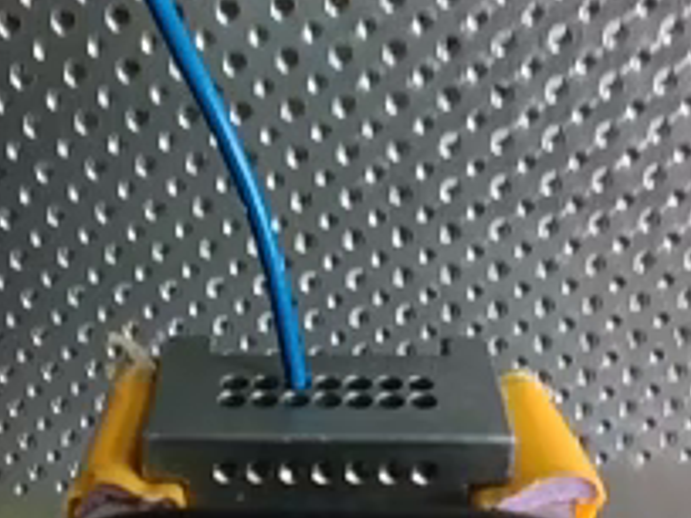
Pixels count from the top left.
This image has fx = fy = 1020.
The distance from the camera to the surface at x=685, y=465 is 49 centimetres.
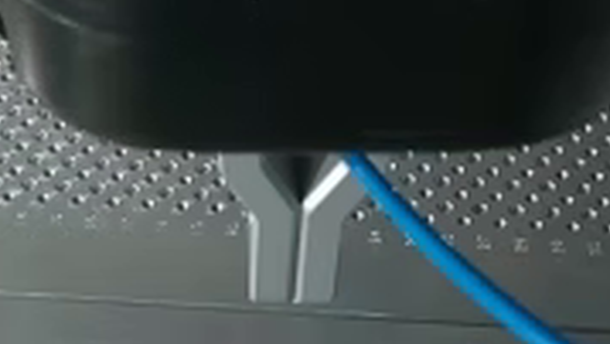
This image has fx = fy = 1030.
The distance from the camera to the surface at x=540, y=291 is 56 centimetres.
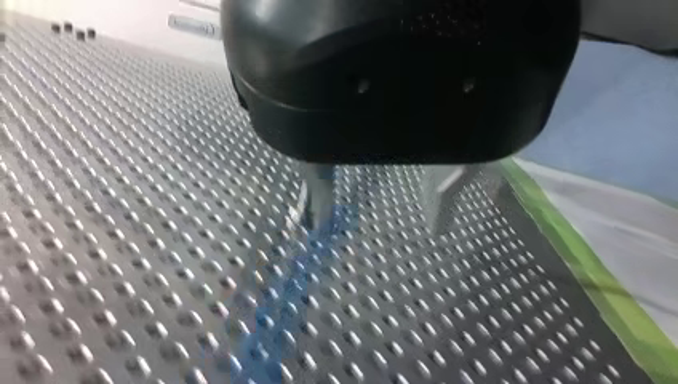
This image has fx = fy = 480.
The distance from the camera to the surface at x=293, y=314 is 22 centimetres.
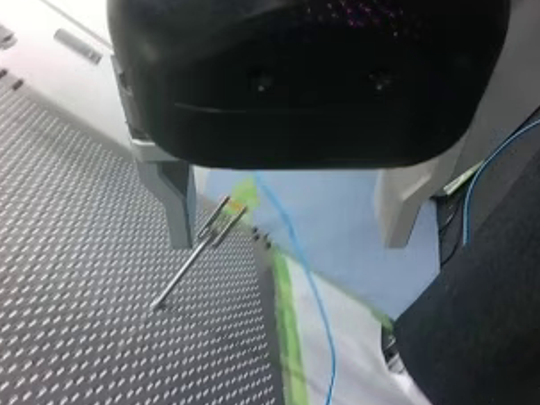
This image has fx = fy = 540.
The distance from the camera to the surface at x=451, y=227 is 148 centimetres.
